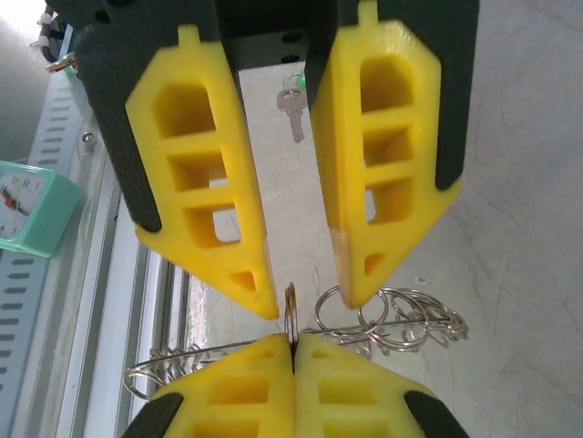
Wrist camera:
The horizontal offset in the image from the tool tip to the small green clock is 7.0 inches left.
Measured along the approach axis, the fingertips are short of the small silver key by 9.9 inches.
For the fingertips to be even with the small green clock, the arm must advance 6.4 inches.
